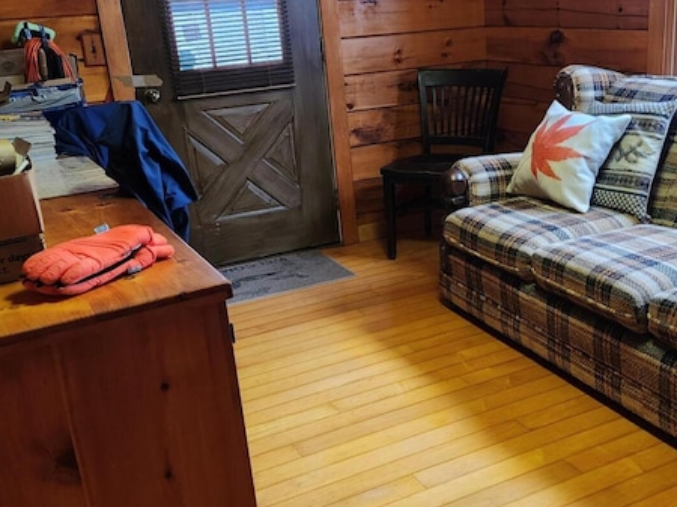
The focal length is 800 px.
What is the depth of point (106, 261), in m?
1.694
